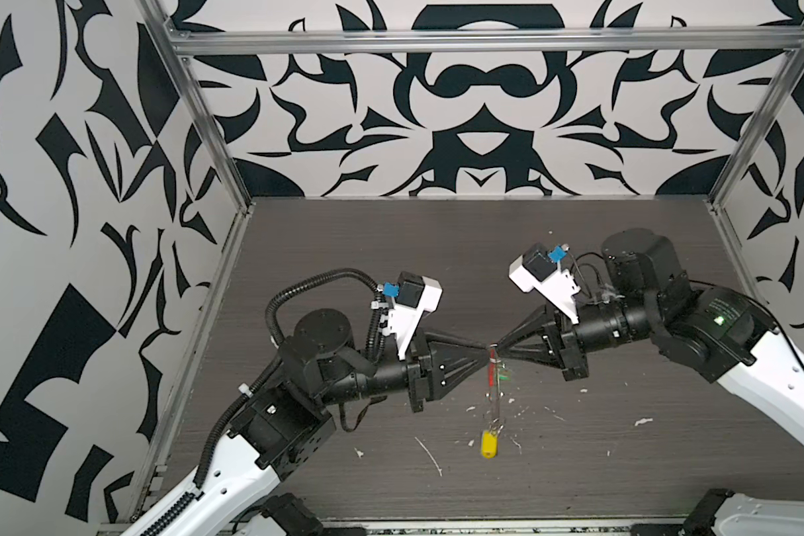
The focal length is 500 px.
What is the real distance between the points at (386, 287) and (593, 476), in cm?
52.3
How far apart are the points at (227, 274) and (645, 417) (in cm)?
91.9
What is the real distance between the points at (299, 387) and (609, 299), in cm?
34.7
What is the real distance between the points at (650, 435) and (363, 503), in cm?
49.5
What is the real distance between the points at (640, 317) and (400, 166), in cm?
79.1
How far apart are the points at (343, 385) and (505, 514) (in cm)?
41.0
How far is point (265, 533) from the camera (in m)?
0.624
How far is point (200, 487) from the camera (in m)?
0.460
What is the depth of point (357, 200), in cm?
123.6
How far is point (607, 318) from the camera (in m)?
0.547
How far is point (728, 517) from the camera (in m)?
0.630
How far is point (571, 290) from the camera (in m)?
0.560
